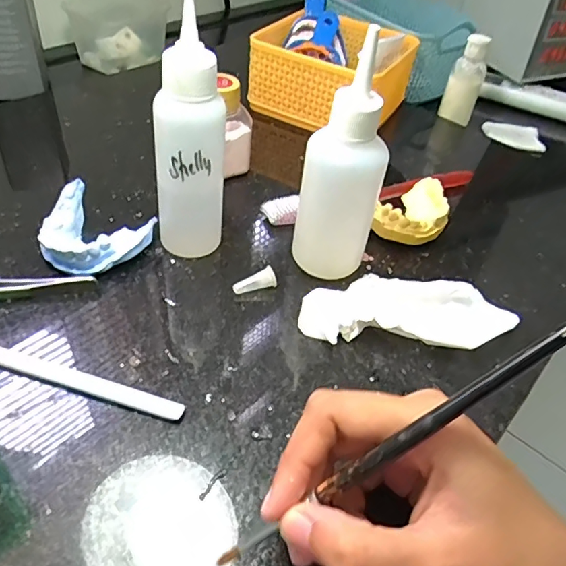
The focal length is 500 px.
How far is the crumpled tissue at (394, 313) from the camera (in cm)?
30.6
